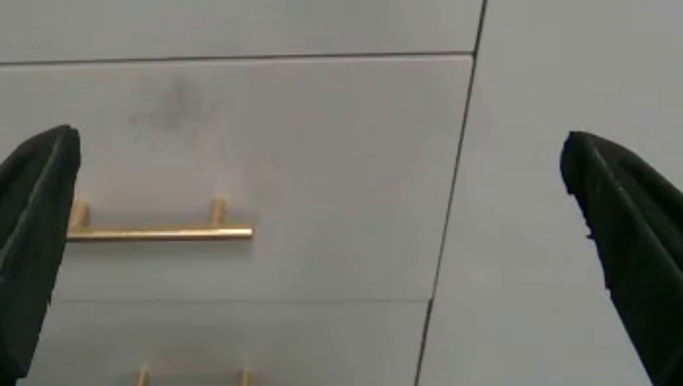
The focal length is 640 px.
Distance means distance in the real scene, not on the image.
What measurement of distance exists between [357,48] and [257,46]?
0.184 ft

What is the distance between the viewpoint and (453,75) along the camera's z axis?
14.77 inches

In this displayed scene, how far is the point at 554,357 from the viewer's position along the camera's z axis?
0.621m

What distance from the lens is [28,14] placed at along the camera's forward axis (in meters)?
0.328

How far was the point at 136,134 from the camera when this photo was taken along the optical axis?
385mm

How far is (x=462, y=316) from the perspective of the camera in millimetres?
561

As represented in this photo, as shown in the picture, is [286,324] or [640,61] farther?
[286,324]

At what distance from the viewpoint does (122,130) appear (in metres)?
0.382

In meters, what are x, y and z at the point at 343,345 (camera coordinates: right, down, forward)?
(0.000, 0.138, 0.588)

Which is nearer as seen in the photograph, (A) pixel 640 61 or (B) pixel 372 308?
(A) pixel 640 61

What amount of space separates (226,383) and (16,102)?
0.366 meters

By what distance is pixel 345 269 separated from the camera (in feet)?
1.652

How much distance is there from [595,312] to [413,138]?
26.9 cm

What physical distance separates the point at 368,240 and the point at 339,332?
5.05 inches

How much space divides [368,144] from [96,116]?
170 mm

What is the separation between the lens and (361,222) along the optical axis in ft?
1.522

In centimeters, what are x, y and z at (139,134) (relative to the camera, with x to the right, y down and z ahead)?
(-12.5, -3.6, 38.5)

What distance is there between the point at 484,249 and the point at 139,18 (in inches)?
11.96

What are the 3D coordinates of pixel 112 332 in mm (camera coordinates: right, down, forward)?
(-203, 123, 552)

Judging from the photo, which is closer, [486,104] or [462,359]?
[486,104]

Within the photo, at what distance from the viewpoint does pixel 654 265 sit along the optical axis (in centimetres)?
10.0
